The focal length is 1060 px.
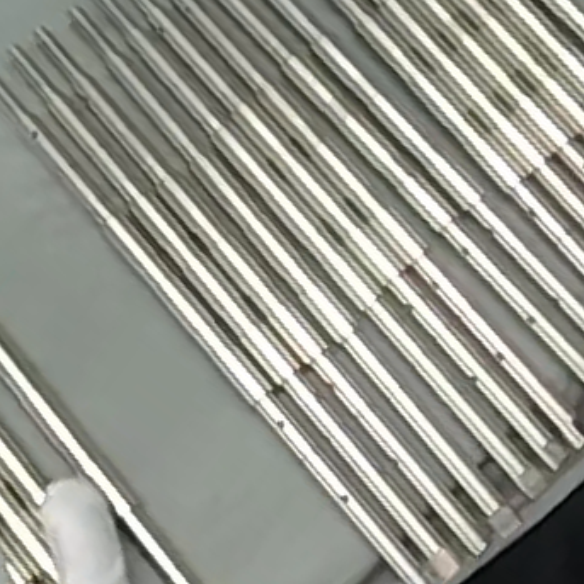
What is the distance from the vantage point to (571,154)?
13.03 inches

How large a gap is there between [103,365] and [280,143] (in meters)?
0.088

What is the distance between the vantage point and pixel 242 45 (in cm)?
34.4

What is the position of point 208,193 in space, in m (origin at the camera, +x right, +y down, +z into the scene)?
(-0.026, -0.031, 0.330)

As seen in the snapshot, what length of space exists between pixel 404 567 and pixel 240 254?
0.342ft

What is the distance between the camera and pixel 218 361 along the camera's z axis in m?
0.318

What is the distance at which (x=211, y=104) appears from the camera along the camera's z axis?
1.110 ft

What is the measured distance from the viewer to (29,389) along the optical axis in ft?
1.031

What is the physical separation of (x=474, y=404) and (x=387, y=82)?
0.106 m

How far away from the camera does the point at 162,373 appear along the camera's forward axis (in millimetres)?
319

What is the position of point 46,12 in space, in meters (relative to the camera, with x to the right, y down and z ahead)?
(-0.081, -0.092, 0.347)

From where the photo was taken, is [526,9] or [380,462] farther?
[526,9]

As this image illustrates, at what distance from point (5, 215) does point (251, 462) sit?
110 mm

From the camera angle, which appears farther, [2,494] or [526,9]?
[526,9]

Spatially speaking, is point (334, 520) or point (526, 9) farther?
point (526, 9)

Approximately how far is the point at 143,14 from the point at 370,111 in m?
0.082

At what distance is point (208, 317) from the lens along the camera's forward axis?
0.320 m

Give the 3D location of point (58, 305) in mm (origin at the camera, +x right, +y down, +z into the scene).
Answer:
(-72, 4, 325)

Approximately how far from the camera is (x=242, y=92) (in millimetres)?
339

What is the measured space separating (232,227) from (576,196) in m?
0.105

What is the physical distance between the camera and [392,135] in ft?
1.099
